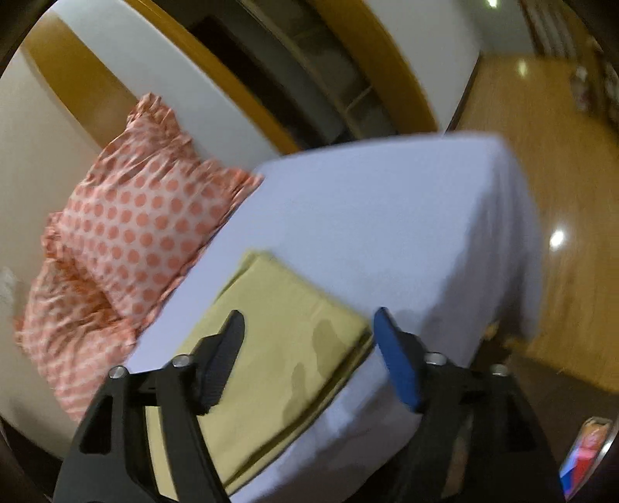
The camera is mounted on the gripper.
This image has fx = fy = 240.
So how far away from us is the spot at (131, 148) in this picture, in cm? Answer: It's about 38.1 cm away.
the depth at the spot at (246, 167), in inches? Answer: Depth: 26.2 in.
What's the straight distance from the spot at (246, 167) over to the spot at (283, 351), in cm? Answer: About 62.9 cm apart.
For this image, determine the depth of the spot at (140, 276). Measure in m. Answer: About 0.382 m.
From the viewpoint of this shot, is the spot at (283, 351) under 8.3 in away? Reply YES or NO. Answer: YES
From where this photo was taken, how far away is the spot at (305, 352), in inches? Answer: 5.6 in, roughly.
